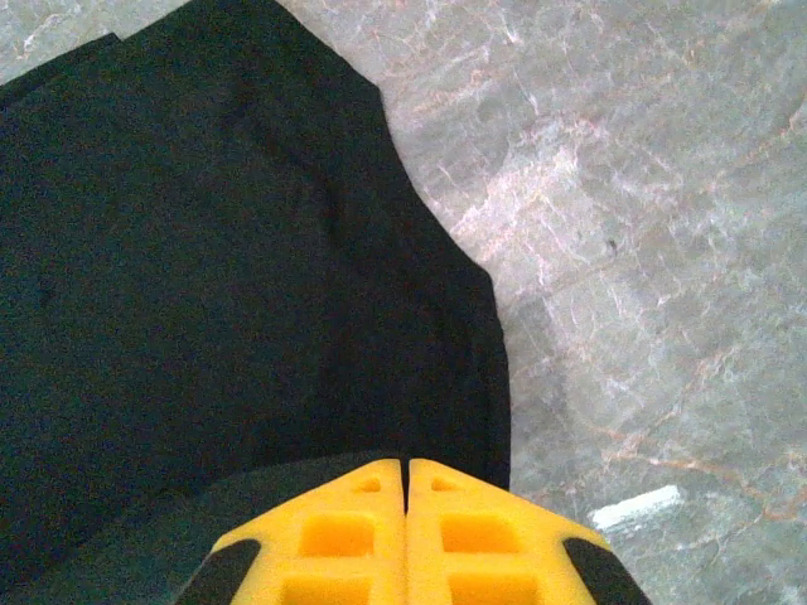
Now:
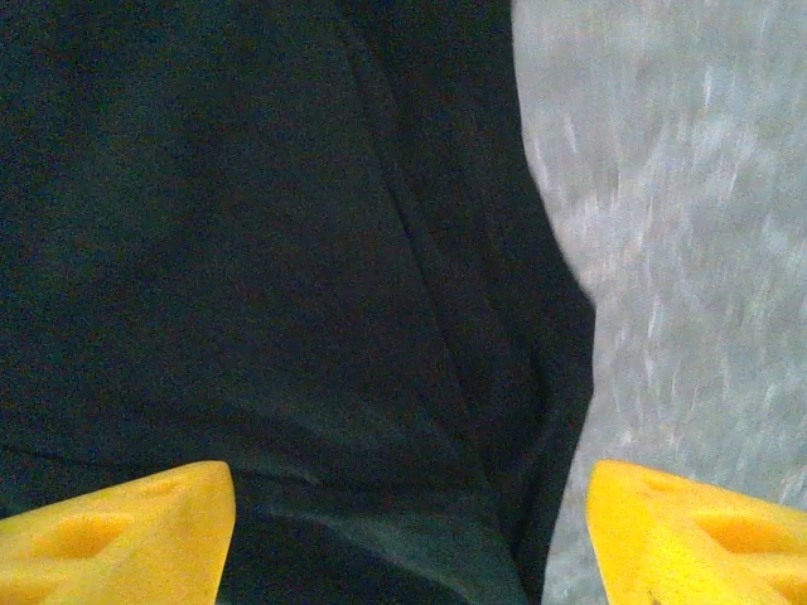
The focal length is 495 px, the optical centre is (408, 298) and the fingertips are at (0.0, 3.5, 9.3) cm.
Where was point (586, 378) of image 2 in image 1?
[489, 308]
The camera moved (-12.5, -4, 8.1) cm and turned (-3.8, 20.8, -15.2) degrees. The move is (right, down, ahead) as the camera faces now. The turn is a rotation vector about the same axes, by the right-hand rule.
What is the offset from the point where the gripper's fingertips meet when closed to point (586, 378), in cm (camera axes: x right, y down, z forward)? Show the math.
In image 1: (489, 308)
Lens distortion: small
Without the rotation = (489, 308) rotated by (3.8, -20.8, 15.2) degrees = (308, 272)
Shift in x = 308 − 586 = -278 px
Pixels from centre = 308 − 408 = -100 px
Depth = (focal length × move right − pixels from centre × move ahead) / shift = (495 × (-12.5) − (-100) × 8.1) / (-278) = (-6187.5 − (-810)) / (-278) = -5377.5 / (-278) = 19.3 cm
Right of the camera = (x − centre x) × depth / focal length = (586 − 408) × 19.3 / 495 = 6.9 cm
Down from the camera = (y − centre y) × depth / focal length = (378 − 298) × 19.3 / 495 = 3.1 cm
From the fingertips = (right, down, depth) − fingertips = (6.9, 3.1, 19.3) − (0.0, 3.5, 9.3) = (6.9, -0.4, 10.0) cm
Would the fingertips close on that exact spot? no
